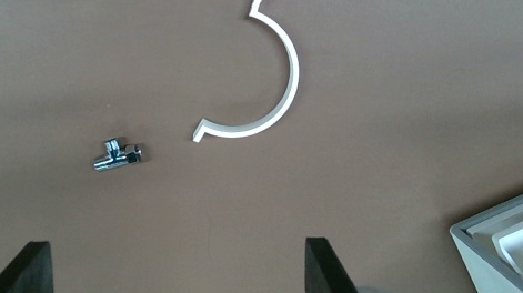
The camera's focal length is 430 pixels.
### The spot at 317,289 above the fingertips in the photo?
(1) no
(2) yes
(1)

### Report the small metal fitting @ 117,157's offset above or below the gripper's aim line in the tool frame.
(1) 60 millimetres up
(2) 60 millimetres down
(2)

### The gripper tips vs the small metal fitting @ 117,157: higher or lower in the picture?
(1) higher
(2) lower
(2)

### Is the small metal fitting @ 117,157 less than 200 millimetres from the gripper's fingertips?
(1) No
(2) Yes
(1)

